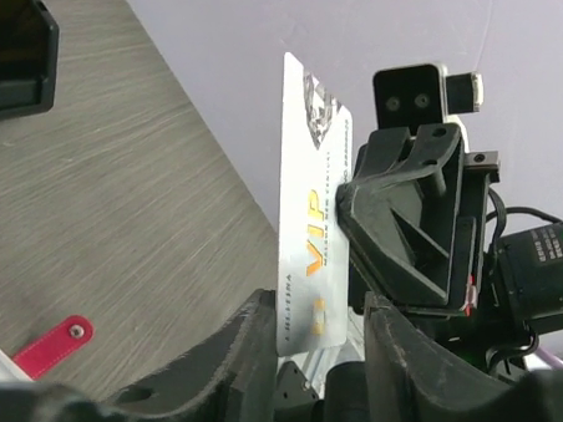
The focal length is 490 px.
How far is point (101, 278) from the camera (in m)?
0.399
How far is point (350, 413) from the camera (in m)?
0.419
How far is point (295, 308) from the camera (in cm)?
13.7
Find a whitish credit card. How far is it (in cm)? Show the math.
Location: (318, 126)
Edges: (311, 350), (318, 82)
Span in the image = √((318 - 311)² + (350 - 82)²) = 268 px
True span ≈ 8.4 cm
Depth = focal length × true span / span in the image = 490 × 8.4 / 268 = 15.4 cm
